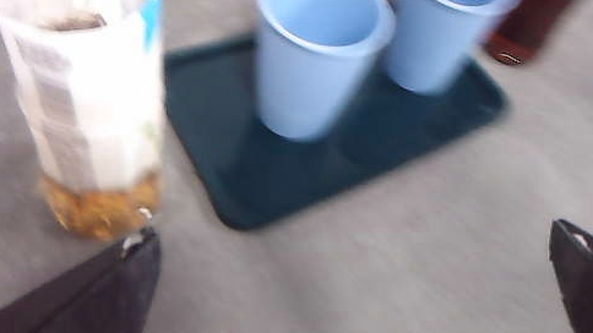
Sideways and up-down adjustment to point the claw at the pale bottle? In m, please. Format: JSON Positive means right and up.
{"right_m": -0.115, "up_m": 0.010}

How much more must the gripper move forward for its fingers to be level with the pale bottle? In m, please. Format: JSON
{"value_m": 0.118}

